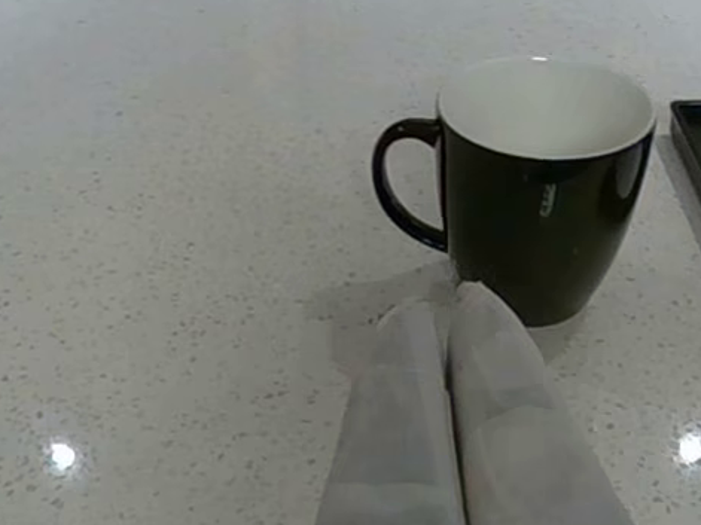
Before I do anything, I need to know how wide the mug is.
0.098 m
